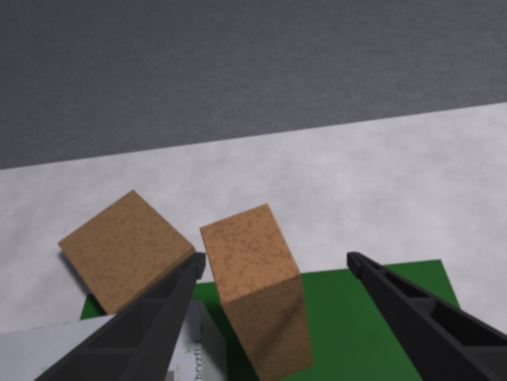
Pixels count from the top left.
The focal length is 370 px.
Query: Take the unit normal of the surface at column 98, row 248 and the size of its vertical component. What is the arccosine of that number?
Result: 0°
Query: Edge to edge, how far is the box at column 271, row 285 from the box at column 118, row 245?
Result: 8.2 cm
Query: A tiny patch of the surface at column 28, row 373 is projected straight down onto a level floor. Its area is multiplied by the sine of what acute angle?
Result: 90°
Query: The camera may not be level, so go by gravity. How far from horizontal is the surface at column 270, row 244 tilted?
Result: 0°
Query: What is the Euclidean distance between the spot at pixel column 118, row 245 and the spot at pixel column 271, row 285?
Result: 23.0 cm
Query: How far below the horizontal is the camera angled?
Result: 47°
